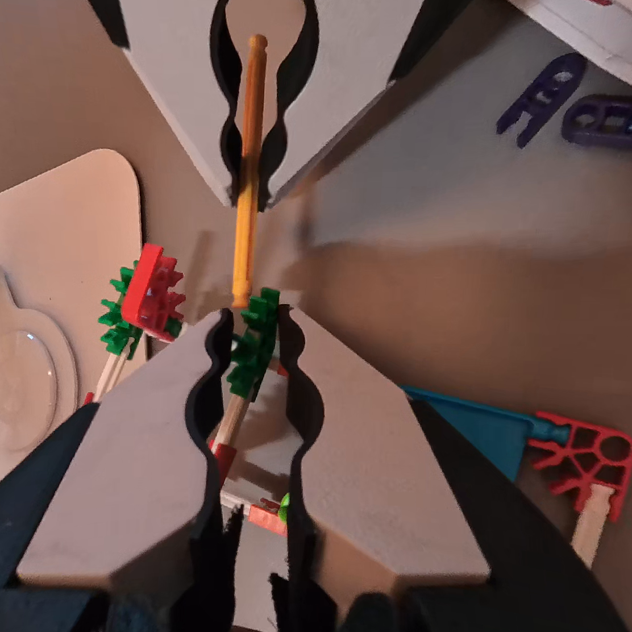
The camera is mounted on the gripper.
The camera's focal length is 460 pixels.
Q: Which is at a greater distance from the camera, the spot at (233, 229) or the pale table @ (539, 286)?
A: the spot at (233, 229)
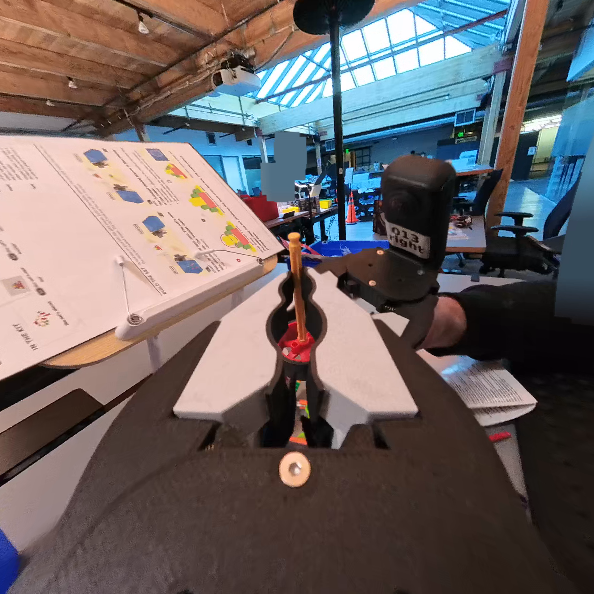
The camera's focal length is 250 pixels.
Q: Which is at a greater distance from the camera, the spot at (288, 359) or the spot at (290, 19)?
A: the spot at (290, 19)
